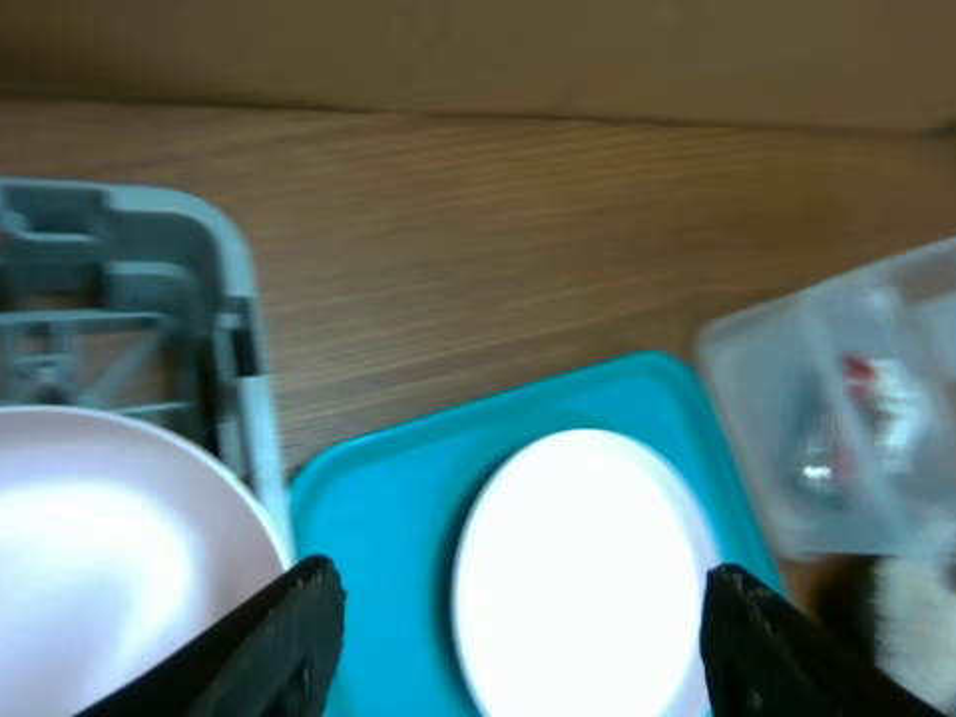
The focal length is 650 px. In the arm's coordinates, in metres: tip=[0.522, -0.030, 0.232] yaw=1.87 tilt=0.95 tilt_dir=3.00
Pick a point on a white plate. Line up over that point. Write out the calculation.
White plate: at (588, 554)
Where the gripper would land: (244, 599)
Offset right in the picture ≈ 0.184 m
Offset up in the picture ≈ 0.029 m
Picture right, in the arm's axes = (cos(yaw), sin(yaw)) = (cos(1.87), sin(1.87)) = (-0.295, 0.956)
Picture up, in the arm's axes = (-sin(yaw), cos(yaw)) = (-0.956, -0.295)
Move = offset right × picture right + offset up × picture up = 0.184 × (-0.295, 0.956) + 0.029 × (-0.956, -0.295) = (-0.082, 0.167) m
New position = tip + move = (0.522, -0.030) + (-0.082, 0.167) = (0.440, 0.137) m
Length of the move = √((-0.082)² + 0.167²) = 0.186 m
Lined up to begin with (within 0.02 m)? 0.186 ≥ 0.02, so no
